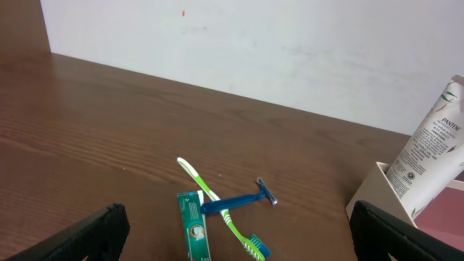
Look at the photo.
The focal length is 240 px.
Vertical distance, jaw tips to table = 0.168 meters.
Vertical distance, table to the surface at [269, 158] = 0.000 meters.
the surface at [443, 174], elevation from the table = 0.122 meters.
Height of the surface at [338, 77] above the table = 0.106 meters.
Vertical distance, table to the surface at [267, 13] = 0.205 meters.
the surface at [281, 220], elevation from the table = 0.000 meters.
